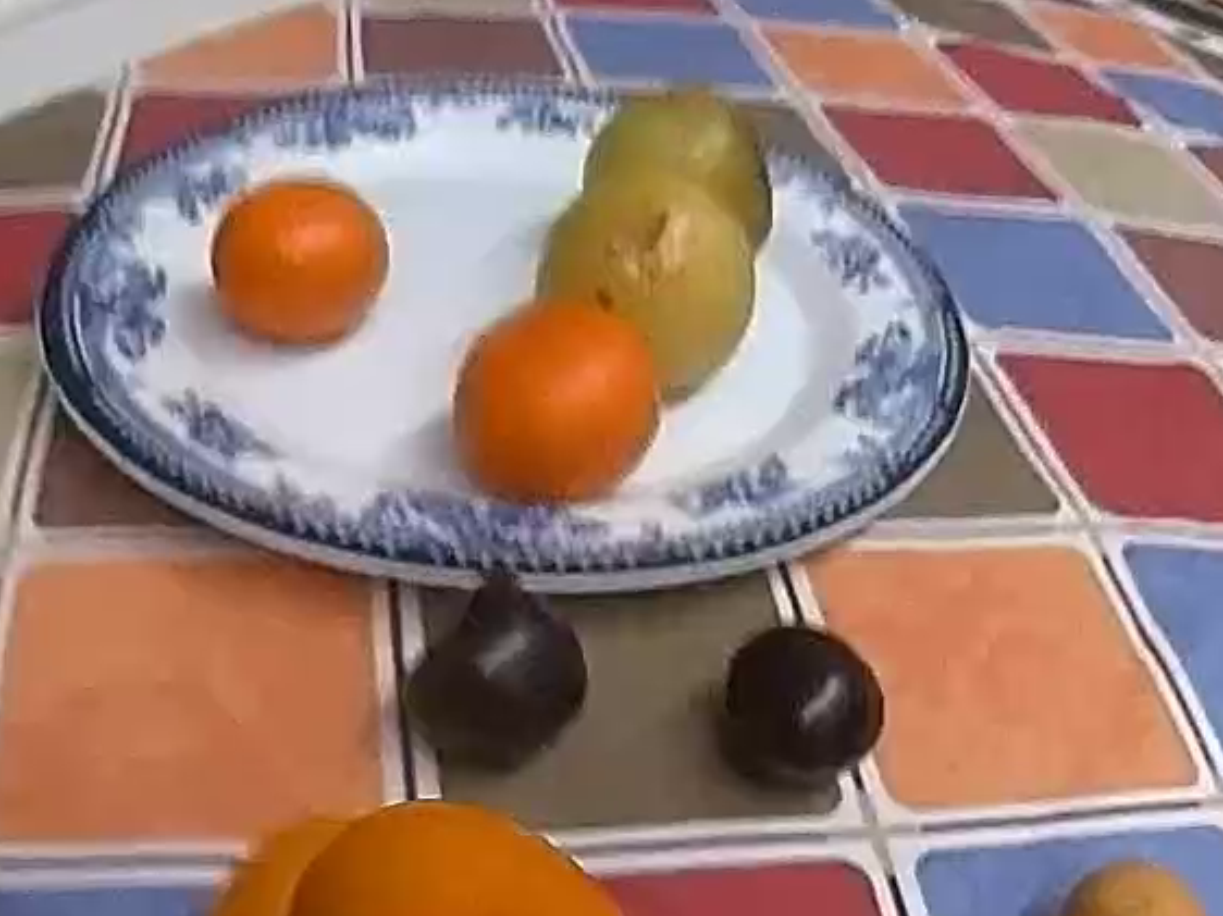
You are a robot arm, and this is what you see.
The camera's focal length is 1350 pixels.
Rotate the picture 90 degrees clockwise: which edge, bottom or top, is the plate @ (305, 451) now closer to?
Answer: top
After mirroring the image top-to-bottom, is the small orange @ (305, 253) on the left or right side?
Answer: left
Someone told to hand over the right one of the green fruit @ (656, 253) and the small orange @ (305, 253), as seen in this photo, gives the green fruit @ (656, 253). Was that wrong?
Answer: no
